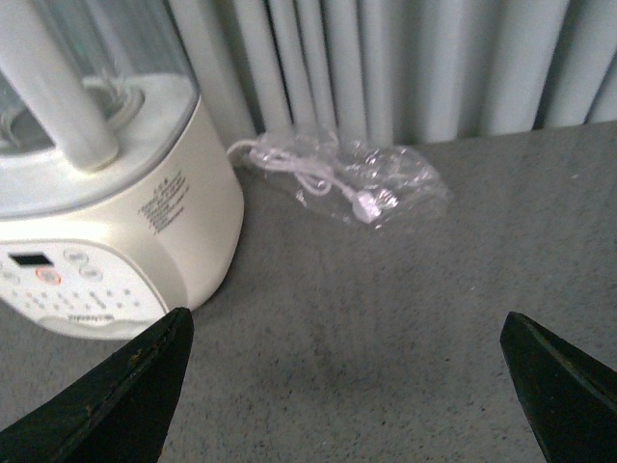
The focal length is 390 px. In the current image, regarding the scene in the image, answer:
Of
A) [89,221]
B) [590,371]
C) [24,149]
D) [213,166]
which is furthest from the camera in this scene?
[213,166]

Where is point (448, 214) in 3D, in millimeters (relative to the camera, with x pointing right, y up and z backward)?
(153, 24, -420)

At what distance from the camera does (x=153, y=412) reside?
8.1cm

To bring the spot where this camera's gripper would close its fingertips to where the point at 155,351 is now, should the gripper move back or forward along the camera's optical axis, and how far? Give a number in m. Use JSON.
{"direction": "back", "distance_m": 0.021}

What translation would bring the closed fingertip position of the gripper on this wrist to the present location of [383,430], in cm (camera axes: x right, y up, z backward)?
(4.6, -12.0, -18.0)

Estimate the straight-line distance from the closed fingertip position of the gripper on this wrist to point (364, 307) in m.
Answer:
0.264

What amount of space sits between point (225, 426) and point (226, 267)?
143 millimetres

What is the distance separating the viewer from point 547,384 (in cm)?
8.3

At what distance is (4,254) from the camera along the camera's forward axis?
273 millimetres

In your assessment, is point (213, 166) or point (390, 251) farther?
point (390, 251)

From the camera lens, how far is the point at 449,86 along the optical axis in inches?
18.13

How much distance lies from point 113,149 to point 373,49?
294 millimetres

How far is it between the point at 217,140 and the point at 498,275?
30.0cm

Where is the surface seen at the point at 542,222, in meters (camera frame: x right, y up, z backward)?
(0.238, 0.015, -0.389)

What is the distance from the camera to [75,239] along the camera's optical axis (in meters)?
0.257

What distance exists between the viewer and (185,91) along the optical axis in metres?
0.339

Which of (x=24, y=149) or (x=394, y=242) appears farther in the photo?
(x=394, y=242)

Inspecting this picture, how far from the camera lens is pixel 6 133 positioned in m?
0.298

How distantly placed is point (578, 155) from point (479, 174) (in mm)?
116

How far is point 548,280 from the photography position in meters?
0.342

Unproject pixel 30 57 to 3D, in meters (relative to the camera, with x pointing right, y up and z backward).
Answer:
(-0.152, 0.098, -0.207)

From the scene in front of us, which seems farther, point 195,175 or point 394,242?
point 394,242

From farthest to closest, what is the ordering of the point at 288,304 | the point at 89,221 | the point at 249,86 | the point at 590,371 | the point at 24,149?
the point at 249,86
the point at 288,304
the point at 24,149
the point at 89,221
the point at 590,371

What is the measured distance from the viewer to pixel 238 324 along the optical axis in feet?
1.207

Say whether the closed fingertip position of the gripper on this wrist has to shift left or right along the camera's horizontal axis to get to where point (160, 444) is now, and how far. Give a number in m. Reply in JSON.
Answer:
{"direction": "left", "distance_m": 0.041}

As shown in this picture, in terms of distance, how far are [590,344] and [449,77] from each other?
31.8 centimetres

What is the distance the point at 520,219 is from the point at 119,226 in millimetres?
376
